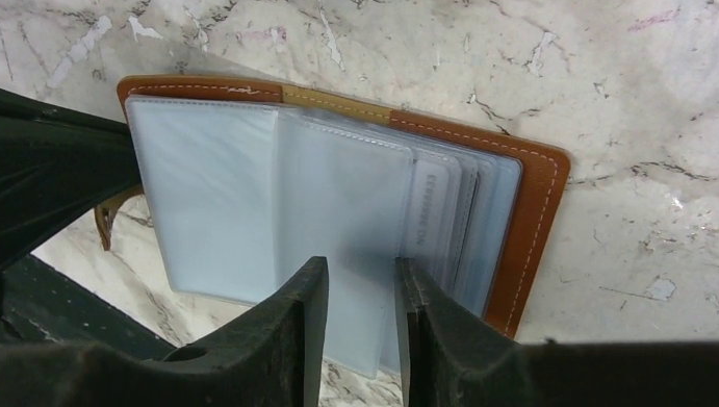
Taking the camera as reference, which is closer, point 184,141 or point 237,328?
point 237,328

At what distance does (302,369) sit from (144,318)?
0.709ft

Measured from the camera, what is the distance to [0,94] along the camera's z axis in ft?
0.48

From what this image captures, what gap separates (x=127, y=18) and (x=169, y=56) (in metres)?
0.02

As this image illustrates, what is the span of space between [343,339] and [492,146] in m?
0.09

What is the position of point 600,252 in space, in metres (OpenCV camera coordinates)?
(0.075, 0.015, 0.135)

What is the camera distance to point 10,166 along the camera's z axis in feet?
0.48

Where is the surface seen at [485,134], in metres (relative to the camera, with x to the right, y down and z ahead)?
(0.039, -0.021, 0.137)

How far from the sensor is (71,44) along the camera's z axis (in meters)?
0.21

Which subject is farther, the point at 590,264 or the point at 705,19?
the point at 590,264

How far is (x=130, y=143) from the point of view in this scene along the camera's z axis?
170 millimetres

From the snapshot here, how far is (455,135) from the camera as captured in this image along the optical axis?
14.2 cm

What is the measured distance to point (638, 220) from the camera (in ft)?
0.42

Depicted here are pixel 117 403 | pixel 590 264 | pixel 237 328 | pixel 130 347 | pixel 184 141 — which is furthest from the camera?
pixel 130 347

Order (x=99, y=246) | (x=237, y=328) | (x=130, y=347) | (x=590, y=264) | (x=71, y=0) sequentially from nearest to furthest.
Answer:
(x=237, y=328) → (x=590, y=264) → (x=71, y=0) → (x=99, y=246) → (x=130, y=347)

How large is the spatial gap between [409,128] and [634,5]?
0.07 m

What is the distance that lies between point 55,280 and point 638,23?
34.9 centimetres

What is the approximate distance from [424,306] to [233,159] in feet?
0.32

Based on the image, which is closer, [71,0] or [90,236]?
[71,0]

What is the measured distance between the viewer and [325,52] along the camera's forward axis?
153mm

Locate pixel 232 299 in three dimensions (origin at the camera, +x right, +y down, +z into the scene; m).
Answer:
(-0.055, 0.042, 0.199)

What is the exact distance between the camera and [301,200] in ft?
0.53

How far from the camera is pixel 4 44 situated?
0.23 metres
